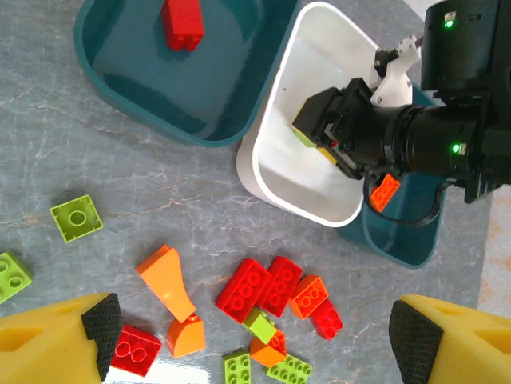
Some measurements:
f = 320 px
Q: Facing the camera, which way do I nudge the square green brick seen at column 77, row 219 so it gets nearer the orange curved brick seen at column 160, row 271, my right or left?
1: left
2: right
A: 1
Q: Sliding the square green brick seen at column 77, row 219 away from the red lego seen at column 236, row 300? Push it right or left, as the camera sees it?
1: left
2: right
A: 1
